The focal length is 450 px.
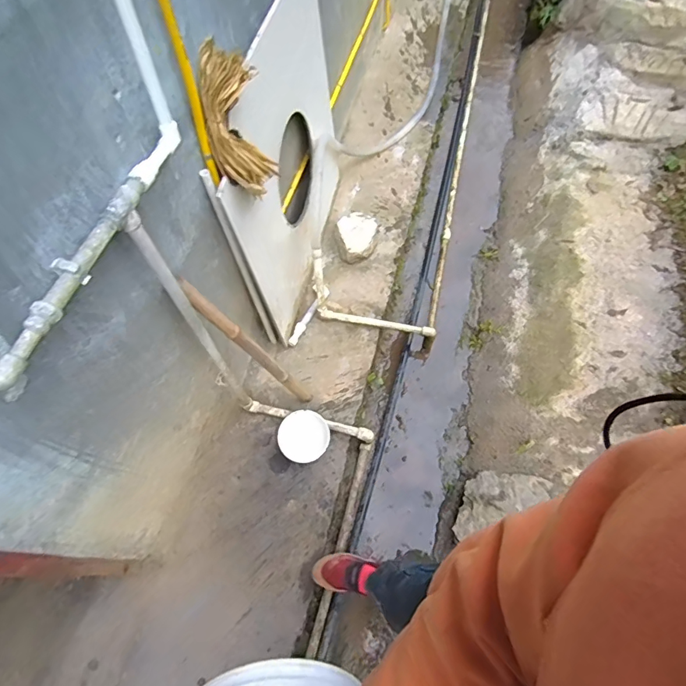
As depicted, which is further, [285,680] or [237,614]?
[237,614]

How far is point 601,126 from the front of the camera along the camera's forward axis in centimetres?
203.1

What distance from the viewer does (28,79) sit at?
1.755 ft

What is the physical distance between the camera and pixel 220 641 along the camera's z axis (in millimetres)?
1231

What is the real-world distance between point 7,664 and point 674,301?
2328mm

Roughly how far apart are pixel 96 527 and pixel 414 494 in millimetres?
920

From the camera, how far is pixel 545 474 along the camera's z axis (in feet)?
4.467

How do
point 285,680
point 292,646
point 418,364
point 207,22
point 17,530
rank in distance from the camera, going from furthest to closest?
point 418,364
point 292,646
point 207,22
point 17,530
point 285,680

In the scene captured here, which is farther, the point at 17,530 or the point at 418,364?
the point at 418,364

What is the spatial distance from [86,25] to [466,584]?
31.25 inches

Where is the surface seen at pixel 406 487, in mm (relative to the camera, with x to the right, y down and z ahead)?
(206, 467, 1462)

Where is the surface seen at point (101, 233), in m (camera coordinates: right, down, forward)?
(-0.355, -0.160, 0.662)

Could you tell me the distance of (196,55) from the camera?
2.792ft

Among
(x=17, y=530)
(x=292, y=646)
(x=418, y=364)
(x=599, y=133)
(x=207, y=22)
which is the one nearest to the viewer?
(x=17, y=530)

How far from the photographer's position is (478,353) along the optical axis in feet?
5.470

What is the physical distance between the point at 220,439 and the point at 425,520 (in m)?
0.699

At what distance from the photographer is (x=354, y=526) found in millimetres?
1402

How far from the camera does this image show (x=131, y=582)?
1.276 m

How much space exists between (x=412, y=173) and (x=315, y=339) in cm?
98.6

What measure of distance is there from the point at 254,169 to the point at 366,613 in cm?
120.7

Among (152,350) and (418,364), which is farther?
(418,364)

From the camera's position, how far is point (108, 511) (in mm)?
919

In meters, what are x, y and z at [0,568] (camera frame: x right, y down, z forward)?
(-0.591, 0.389, 0.778)
